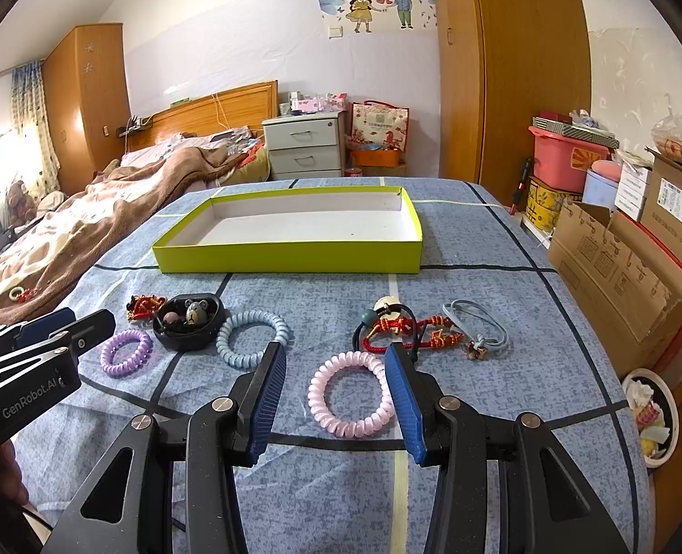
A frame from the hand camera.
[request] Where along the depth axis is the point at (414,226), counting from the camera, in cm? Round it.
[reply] 26 cm
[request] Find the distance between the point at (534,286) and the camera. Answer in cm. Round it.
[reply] 22 cm
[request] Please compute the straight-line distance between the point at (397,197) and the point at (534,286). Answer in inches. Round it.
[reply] 8 in
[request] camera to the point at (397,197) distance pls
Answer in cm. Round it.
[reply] 35 cm
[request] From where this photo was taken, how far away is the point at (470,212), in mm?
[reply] 347 mm
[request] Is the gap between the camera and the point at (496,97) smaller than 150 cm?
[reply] Yes
